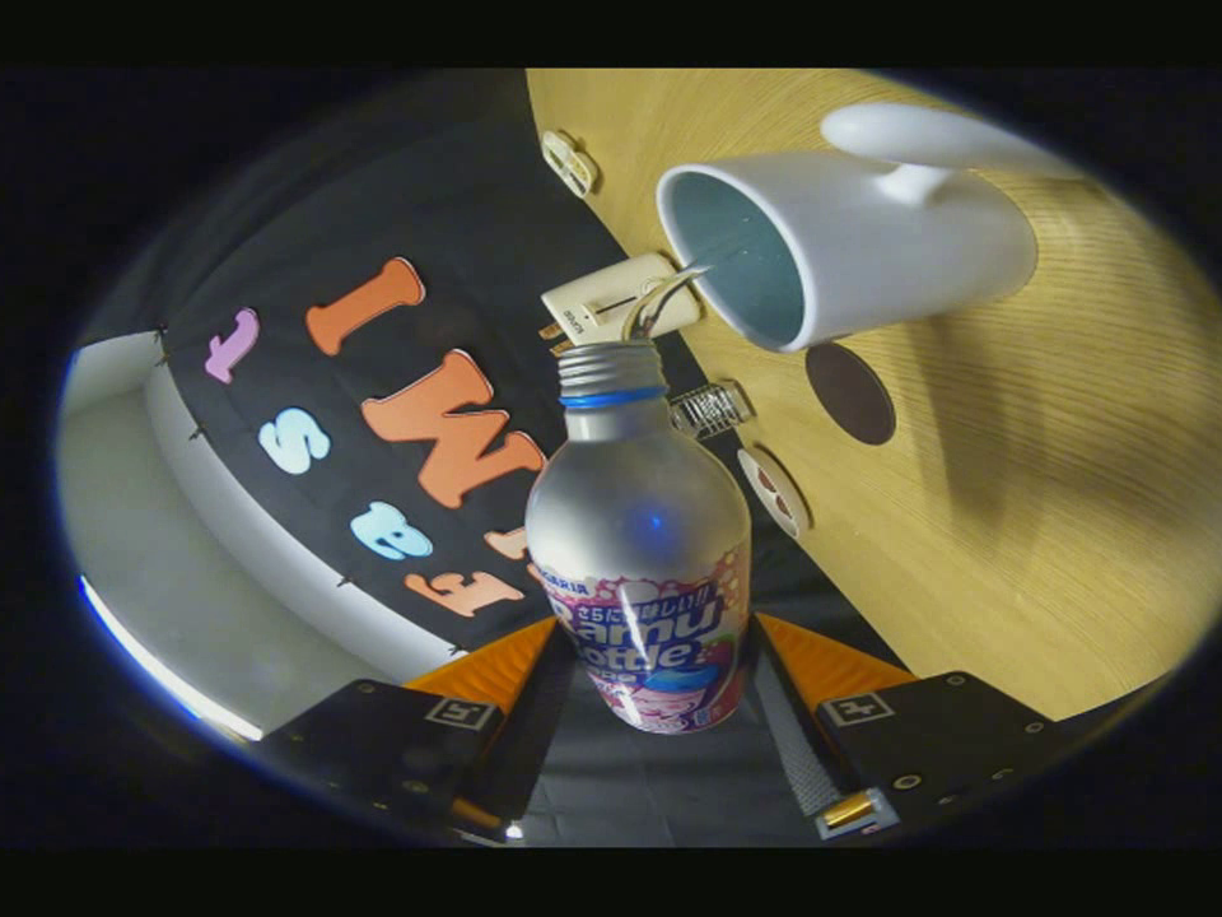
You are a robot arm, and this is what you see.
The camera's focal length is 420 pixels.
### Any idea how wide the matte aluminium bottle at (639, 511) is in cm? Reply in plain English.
roughly 6 centimeters

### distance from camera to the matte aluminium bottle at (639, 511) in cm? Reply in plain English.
Estimated at 10 centimeters.

